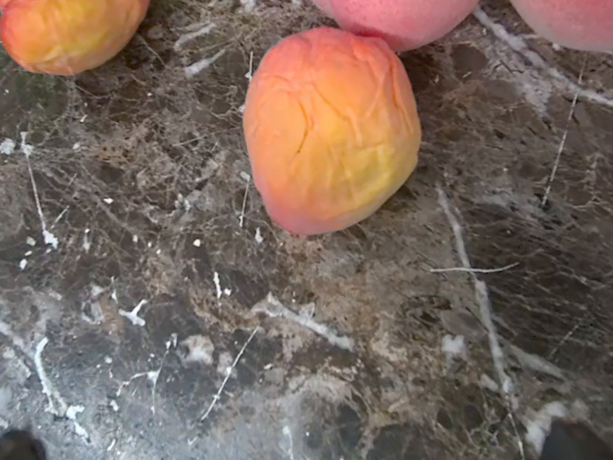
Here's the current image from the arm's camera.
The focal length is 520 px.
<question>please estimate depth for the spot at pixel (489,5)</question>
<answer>I'd say 24 cm.</answer>
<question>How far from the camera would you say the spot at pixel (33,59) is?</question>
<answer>That's 22 cm.</answer>
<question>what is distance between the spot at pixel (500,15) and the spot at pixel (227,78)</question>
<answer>I'd say 13 cm.</answer>
